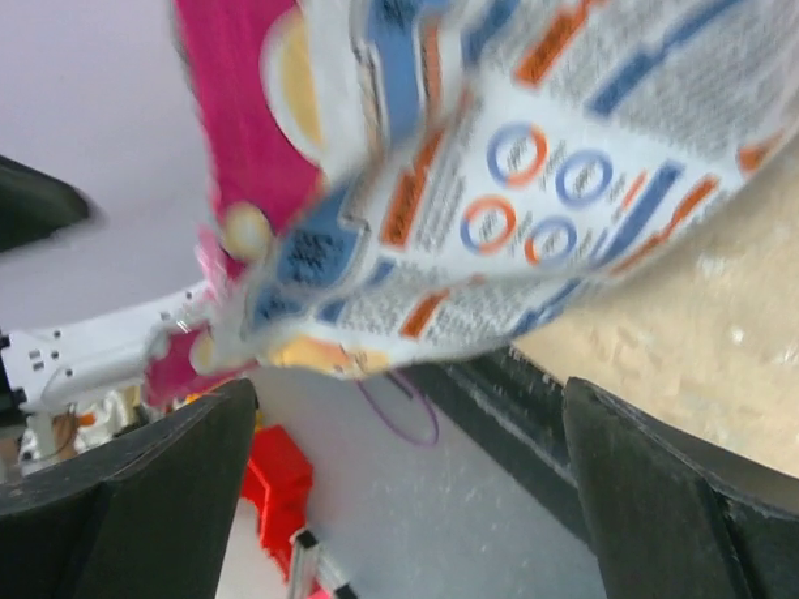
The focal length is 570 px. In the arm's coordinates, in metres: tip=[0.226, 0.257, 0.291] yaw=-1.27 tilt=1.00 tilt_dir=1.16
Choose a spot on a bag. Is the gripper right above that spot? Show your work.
Bag: at (526, 171)
Where the gripper would land: (777, 294)
Gap right in the image ≈ -0.042 m
Gap up in the image ≈ 0.066 m
Image right, in the arm's axes = (cos(yaw), sin(yaw)) = (cos(-1.27), sin(-1.27)) = (0.296, -0.955)
Image up, in the arm's axes = (-sin(yaw), cos(yaw)) = (0.955, 0.296)
Move = gap right × image right + gap up × image up = -0.042 × (0.296, -0.955) + 0.066 × (0.955, 0.296) = (0.051, 0.060) m
Target = tip + move = (0.226, 0.257) + (0.051, 0.060) = (0.277, 0.317) m
Distance to move = √(0.051² + 0.060²) = 0.079 m
Lined up (within 0.02 m)? 0.079 ≥ 0.02, so no
